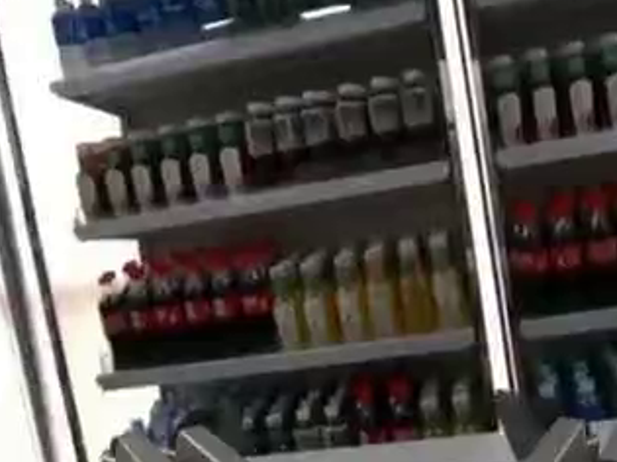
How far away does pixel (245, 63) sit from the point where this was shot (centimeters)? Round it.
156 cm
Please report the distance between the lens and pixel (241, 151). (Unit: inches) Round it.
60 in
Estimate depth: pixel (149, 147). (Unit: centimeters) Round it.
158 cm
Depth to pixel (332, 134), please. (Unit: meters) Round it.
1.46 m
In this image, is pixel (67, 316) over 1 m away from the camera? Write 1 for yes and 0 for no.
1
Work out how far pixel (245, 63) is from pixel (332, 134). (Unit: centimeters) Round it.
28 cm
